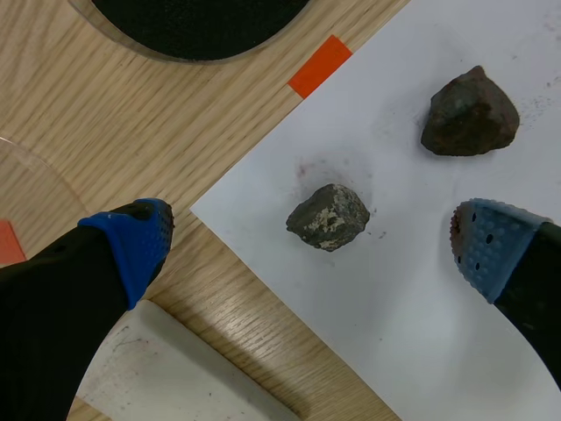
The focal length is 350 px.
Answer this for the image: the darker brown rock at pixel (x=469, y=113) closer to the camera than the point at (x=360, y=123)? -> yes
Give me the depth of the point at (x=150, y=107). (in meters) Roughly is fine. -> 0.12m
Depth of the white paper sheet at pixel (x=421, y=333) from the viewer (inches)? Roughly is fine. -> 6in
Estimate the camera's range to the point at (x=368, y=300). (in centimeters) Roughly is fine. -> 14cm
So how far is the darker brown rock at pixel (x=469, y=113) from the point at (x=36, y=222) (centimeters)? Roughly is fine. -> 16cm
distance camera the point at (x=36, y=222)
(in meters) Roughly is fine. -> 0.14m
